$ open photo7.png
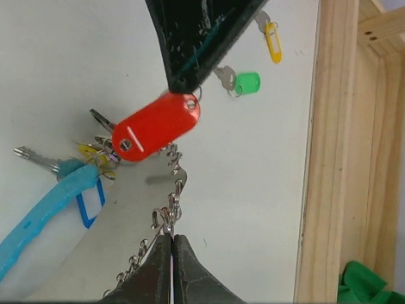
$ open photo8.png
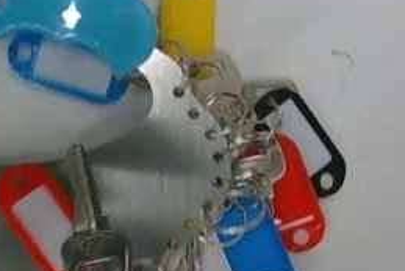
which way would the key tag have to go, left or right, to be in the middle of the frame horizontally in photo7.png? left
